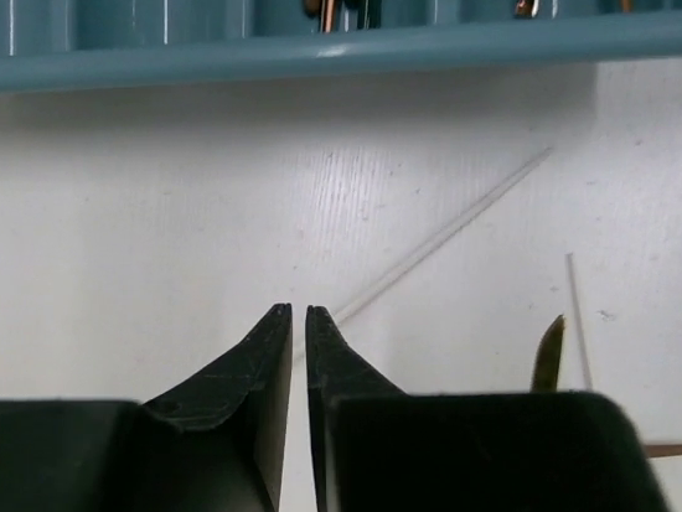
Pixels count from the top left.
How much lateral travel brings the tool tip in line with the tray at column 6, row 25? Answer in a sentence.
Taken left-right from the claw, the tray is located 0.215 m to the left.
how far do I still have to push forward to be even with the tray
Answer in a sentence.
To be level with the tray, the gripper must still advance 0.269 m.
